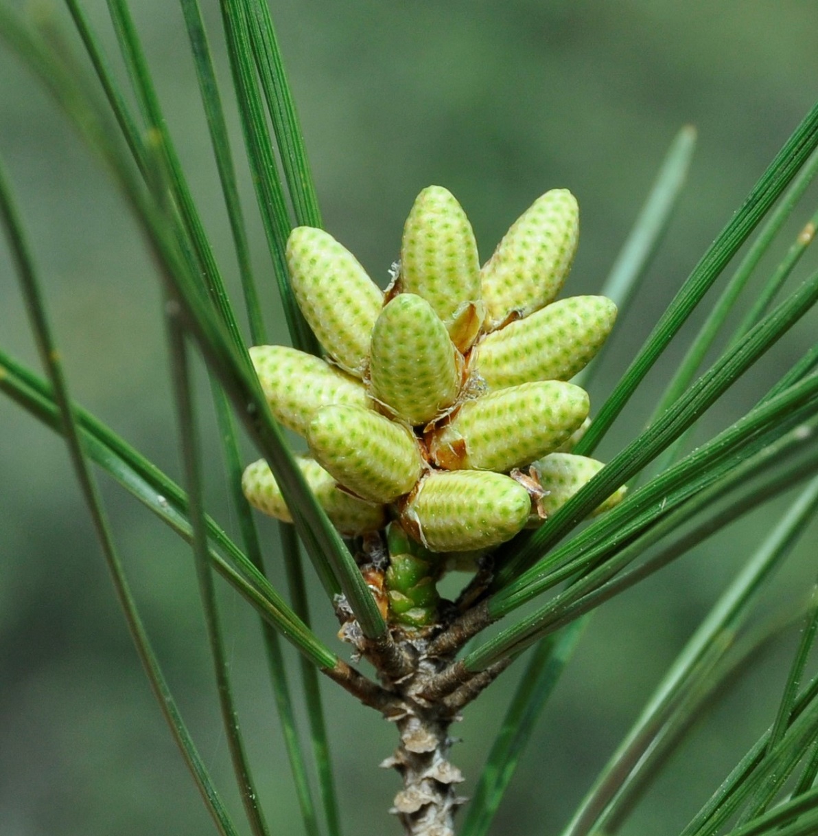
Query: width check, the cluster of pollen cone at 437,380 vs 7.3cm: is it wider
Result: no
